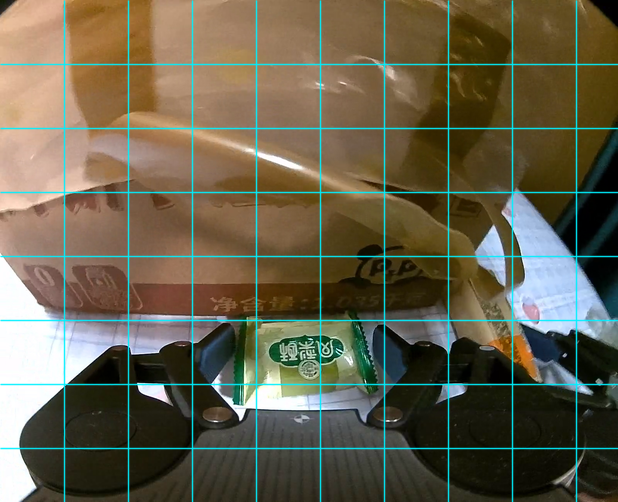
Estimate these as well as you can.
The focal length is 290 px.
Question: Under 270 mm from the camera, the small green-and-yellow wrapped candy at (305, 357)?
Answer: Yes.

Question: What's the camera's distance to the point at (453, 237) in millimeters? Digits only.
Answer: 94

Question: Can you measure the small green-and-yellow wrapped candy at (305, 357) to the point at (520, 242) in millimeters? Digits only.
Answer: 274

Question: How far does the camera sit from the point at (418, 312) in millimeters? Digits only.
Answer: 174

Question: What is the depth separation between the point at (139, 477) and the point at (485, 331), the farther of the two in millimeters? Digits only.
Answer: 101

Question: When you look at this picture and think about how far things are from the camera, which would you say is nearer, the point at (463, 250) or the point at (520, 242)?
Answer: point at (463, 250)

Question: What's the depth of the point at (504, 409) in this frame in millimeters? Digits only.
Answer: 51

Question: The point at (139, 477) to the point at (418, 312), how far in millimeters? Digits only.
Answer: 174

